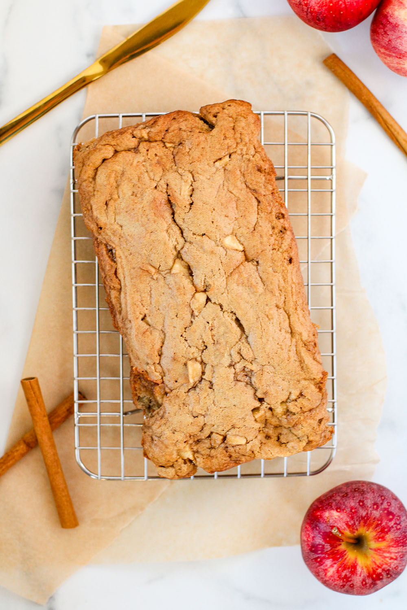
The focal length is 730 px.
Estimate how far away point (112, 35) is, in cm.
49.0
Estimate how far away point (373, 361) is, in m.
0.498
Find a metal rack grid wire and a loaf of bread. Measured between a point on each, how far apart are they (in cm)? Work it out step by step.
Metal rack grid wire: at (107, 345), depth ≈ 49.3 cm
Loaf of bread: at (205, 289), depth ≈ 42.3 cm
Offset across the image ≈ 7.6 cm
Depth offset = 49.3 − 42.3 = 7.0 cm
Straight-line distance = √(offset across the image² + depth offset²) = √(7.6² + 7.0²) = 10.3 cm
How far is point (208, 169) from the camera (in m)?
0.421
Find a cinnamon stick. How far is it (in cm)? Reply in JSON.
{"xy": [49, 452], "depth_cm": 48.0}
